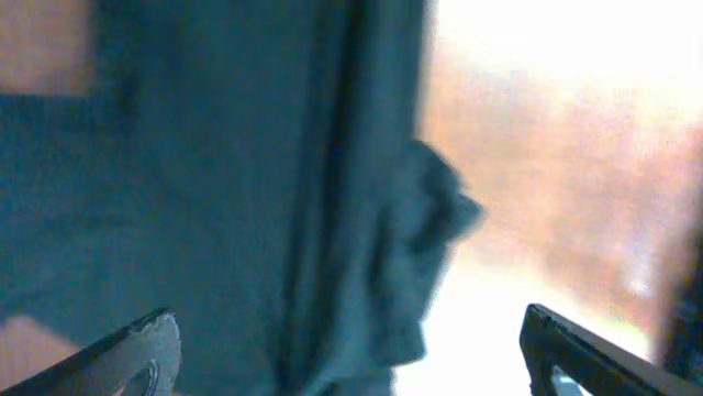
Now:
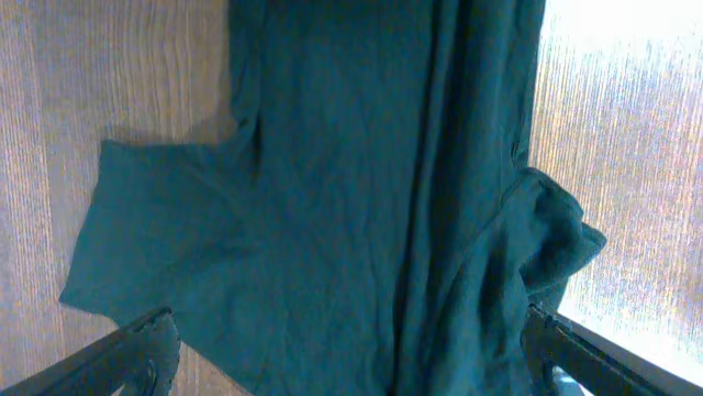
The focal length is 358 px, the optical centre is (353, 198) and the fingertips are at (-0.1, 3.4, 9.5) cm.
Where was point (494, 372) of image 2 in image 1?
[383, 337]
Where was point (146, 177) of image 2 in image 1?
out of view
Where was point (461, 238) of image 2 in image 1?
[353, 210]
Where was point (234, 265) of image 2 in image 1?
[103, 238]
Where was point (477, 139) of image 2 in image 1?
[368, 109]
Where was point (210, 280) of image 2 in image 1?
[74, 255]
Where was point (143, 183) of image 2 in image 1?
out of view
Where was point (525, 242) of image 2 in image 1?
[410, 213]
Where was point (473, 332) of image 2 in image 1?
[363, 300]
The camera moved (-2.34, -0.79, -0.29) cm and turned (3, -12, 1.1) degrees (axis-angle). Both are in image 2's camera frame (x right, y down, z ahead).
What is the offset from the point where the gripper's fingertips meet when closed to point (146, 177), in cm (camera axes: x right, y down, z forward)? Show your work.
Same point in image 1: out of view, so can't triangulate
Depth by eye ≈ 24.6 cm
Right of the camera = (x − centre x) × depth / focal length = (146 − 353) × 24.6 / 358 = -14.2 cm
Down from the camera = (y − centre y) × depth / focal length = (177 − 198) × 24.6 / 358 = -1.4 cm
Offset = (right, down, depth) − fingertips = (-14.2, -1.4, 24.6) − (-0.1, 3.4, 9.5) = (-14.1, -4.8, 15.1) cm
Is that point where the fingertips would close? no
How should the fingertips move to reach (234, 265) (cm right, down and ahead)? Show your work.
Same point in image 1: (103, 238)
Lens distortion: small, but the parallax is too slight for a reliable depth
Depth by eye ≈ 25.5 cm
Right of the camera = (x − centre x) × depth / focal length = (234 − 353) × 25.5 / 358 = -8.5 cm
Down from the camera = (y − centre y) × depth / focal length = (265 − 198) × 25.5 / 358 = 4.8 cm
Offset = (right, down, depth) − fingertips = (-8.5, 4.8, 25.5) − (-0.1, 3.4, 9.5) = (-8.4, 1.4, 16.0) cm
Is that point where the fingertips would close? no
